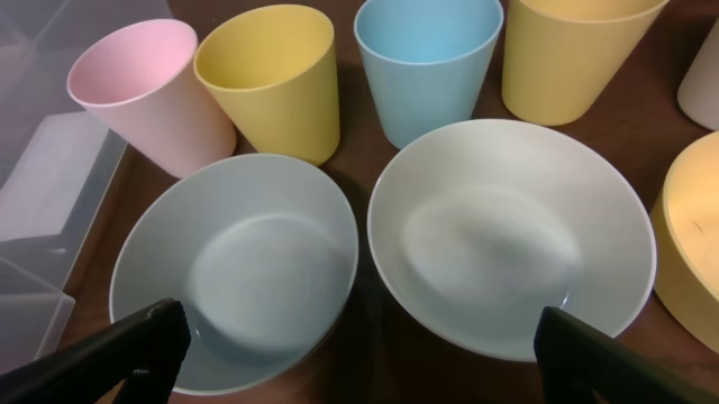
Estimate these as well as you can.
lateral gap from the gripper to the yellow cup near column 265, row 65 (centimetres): left: 6.1
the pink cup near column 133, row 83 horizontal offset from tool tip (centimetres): left: 15.0
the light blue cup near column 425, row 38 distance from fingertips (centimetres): 20.6
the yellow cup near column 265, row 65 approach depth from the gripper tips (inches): 7.3
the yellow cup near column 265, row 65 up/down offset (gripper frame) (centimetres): up: 5.3
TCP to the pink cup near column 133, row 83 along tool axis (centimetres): 17.9
